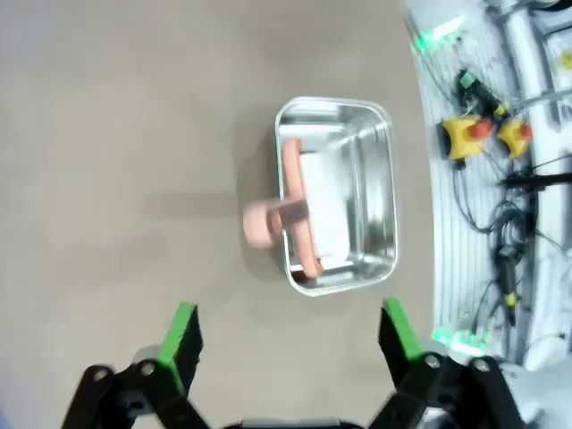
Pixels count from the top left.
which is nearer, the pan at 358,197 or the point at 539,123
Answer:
pan at 358,197
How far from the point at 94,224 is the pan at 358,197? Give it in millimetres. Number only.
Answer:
291
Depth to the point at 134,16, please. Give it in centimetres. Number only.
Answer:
27.9
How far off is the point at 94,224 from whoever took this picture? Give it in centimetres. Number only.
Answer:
28.1
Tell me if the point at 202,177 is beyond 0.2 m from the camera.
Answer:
yes
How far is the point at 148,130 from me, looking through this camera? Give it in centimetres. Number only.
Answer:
29.5
